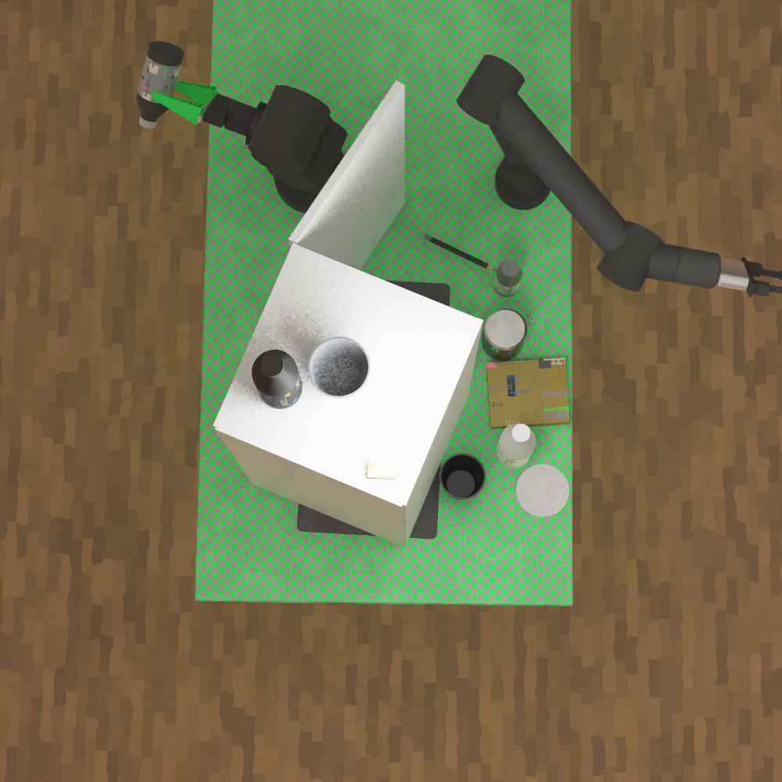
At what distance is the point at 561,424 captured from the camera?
3.288 metres

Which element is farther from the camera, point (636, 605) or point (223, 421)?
point (636, 605)

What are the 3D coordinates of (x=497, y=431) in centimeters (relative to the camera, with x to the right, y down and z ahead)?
(18.8, 7.1, 329.6)

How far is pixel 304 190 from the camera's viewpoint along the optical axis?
324.6 centimetres

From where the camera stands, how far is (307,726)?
4.045m

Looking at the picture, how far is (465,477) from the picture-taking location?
327.9 cm

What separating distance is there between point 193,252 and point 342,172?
1566mm

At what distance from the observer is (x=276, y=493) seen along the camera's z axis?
3261 millimetres

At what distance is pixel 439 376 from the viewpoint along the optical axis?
265.0 centimetres

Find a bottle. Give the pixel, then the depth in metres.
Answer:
[158,80], 3.179 metres

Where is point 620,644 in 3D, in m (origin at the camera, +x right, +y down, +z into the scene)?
(0.498, 0.551, 4.068)

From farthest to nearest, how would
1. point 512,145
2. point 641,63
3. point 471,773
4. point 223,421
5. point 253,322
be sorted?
point 641,63 → point 471,773 → point 253,322 → point 512,145 → point 223,421

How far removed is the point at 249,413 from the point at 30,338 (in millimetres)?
1669

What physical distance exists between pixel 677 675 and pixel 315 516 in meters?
1.156

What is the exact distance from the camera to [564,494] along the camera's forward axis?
128.85 inches

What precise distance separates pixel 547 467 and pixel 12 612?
141.0cm

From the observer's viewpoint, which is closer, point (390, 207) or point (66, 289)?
point (390, 207)

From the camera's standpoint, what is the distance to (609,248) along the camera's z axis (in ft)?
9.802
